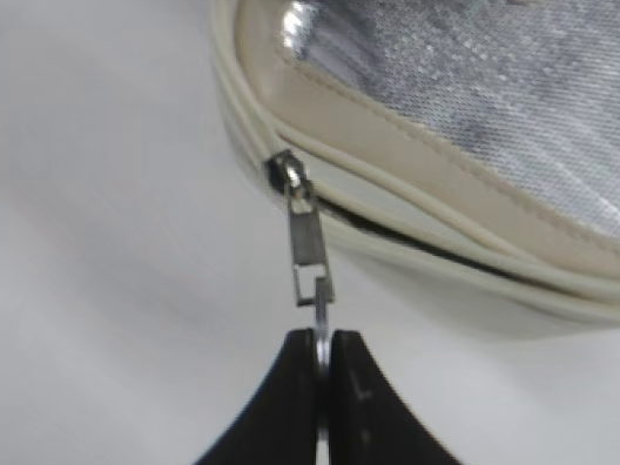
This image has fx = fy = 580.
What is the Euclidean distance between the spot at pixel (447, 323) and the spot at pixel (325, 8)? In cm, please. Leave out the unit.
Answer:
15.8
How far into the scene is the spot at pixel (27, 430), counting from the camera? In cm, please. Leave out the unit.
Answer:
27.0
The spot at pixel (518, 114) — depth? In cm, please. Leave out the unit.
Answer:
13.3
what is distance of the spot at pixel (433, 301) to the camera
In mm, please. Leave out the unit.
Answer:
256
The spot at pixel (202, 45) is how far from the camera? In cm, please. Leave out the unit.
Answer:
29.5
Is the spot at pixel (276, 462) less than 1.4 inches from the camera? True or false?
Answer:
false
